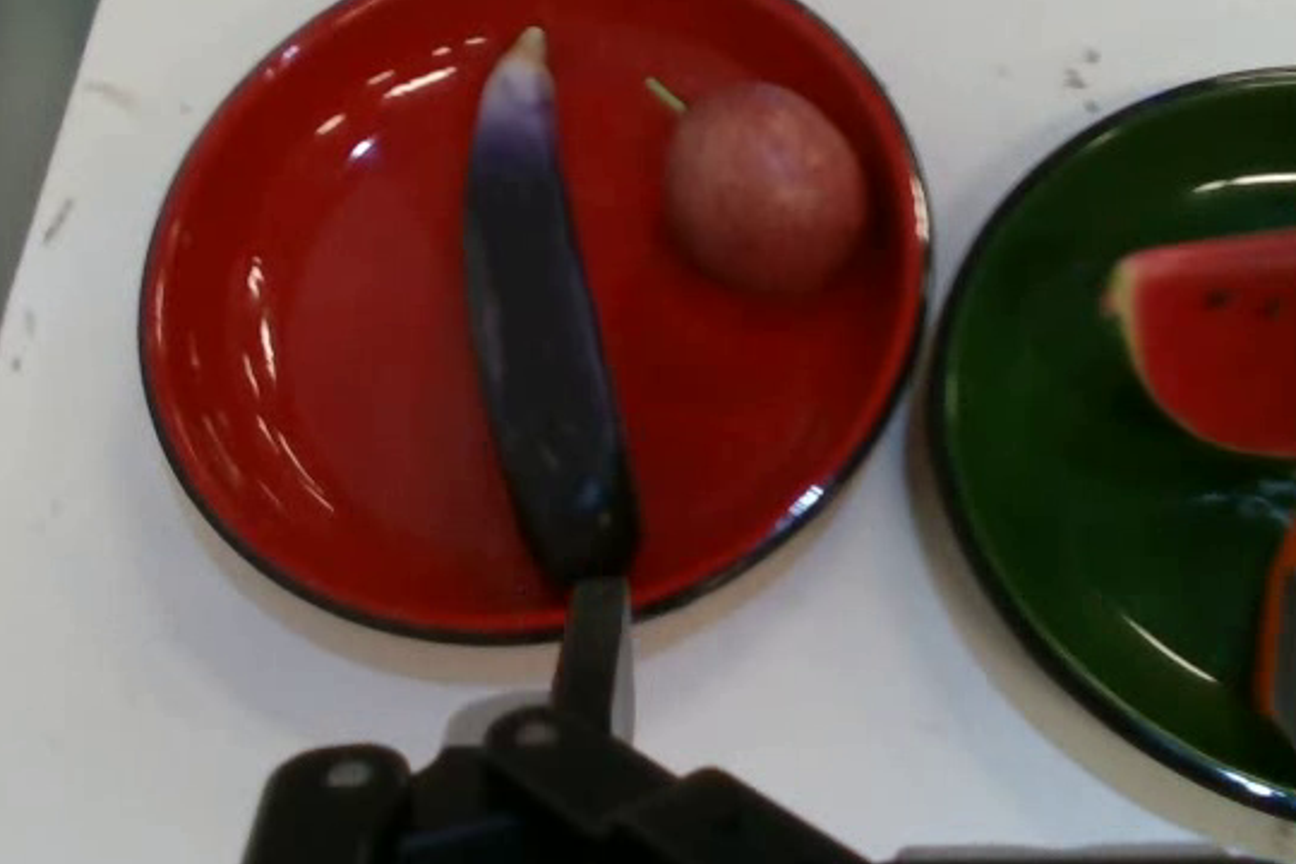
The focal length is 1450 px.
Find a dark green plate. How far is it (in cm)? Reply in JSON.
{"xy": [1124, 538], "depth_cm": 40.8}
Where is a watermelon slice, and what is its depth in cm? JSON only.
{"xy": [1290, 342], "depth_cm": 36.9}
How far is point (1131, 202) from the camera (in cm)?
44.8
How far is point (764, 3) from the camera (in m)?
0.471
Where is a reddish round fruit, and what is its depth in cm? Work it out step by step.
Location: (766, 207)
Endpoints: (685, 114), (839, 268)
Apparent size = √((839 − 685)² + (268 − 114)²) = 218 px
Real size ≈ 6.5 cm
Distance = focal length × real size ÷ apparent size = 1450 × 6.5 ÷ 218 = 43.2 cm
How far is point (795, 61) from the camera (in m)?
0.469
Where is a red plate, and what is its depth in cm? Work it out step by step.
Location: (320, 418)
Endpoints: (146, 378), (921, 196)
Apparent size = √((921 − 146)² + (378 − 196)²) = 796 px
Real size ≈ 23.9 cm
Distance = focal length × real size ÷ apparent size = 1450 × 23.9 ÷ 796 = 43.5 cm
